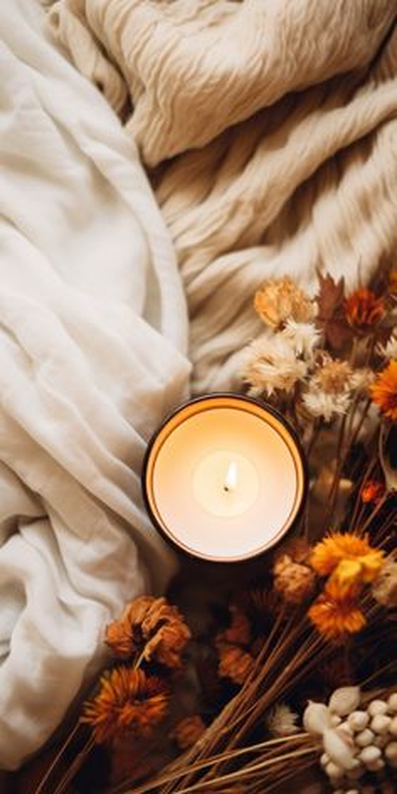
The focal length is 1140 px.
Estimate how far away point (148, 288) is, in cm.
62.2
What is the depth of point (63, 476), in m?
0.57
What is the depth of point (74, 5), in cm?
63.1
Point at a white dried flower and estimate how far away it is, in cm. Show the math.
Position in the image: (271, 365)
Edges: (246, 381), (295, 354)
Span in pixels = √((295 − 246)² + (381 − 354)²) = 56 px
Physical span ≈ 2.7 cm
Depth = focal length × physical span / span in pixels = 1140 × 2.7 / 56 = 55.0 cm
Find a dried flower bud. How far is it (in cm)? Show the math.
Position in the image: (150, 631)
Edges: (108, 626), (189, 636)
Span in pixels = √((189 − 108)² + (636 − 626)²) = 82 px
Physical span ≈ 3.8 cm
Depth = focal length × physical span / span in pixels = 1140 × 3.8 / 82 = 52.8 cm
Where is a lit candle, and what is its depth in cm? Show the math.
Position in the image: (224, 478)
Edges: (207, 559), (241, 397)
Span in pixels = √((241 − 207)² + (559 − 397)²) = 166 px
Physical span ≈ 8.6 cm
Depth = focal length × physical span / span in pixels = 1140 × 8.6 / 166 = 59.1 cm
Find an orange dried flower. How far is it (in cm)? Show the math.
Position in the image: (125, 704)
Edges: (84, 722), (164, 685)
Span in pixels = √((164 − 84)² + (722 − 685)²) = 88 px
Physical span ≈ 4.0 cm
Depth = focal length × physical span / span in pixels = 1140 × 4.0 / 88 = 51.8 cm
